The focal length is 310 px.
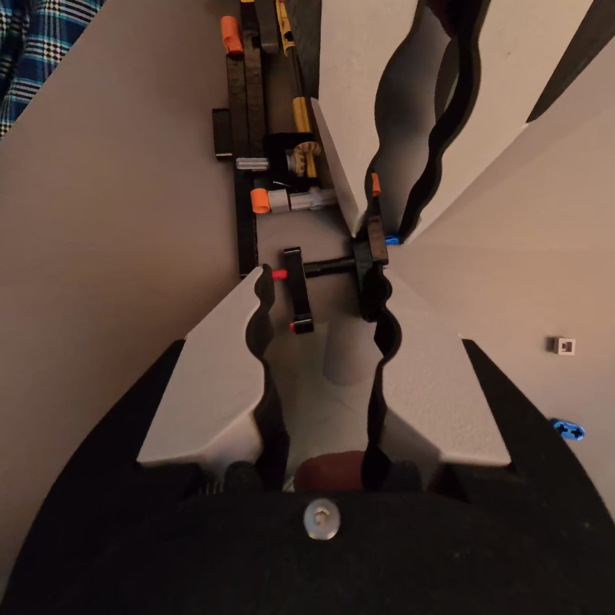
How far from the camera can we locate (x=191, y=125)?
0.155 metres

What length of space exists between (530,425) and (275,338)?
0.112m

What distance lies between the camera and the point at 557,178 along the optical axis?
5.72 inches

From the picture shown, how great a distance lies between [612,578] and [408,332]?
60mm

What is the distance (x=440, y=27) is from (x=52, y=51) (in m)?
0.188

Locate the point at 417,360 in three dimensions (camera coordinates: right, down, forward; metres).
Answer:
(0.030, 0.014, 0.083)

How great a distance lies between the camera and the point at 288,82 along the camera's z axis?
0.152 meters

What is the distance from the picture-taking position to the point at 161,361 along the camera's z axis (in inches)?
3.38

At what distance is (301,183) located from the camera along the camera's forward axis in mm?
149

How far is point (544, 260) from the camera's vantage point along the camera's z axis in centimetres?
14.7

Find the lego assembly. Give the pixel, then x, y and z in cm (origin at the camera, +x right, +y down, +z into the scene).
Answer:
(253, 117), at (-2.5, -8.9, 14.7)

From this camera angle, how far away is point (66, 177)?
0.159m

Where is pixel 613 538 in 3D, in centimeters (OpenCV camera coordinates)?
(5.0, 3.7, 4.9)

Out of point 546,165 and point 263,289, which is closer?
point 263,289

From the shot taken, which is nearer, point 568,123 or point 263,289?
point 263,289

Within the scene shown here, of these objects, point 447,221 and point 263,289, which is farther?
point 447,221

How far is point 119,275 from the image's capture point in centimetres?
16.0

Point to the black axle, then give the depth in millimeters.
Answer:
[328,264], 148 millimeters

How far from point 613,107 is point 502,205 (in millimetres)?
72
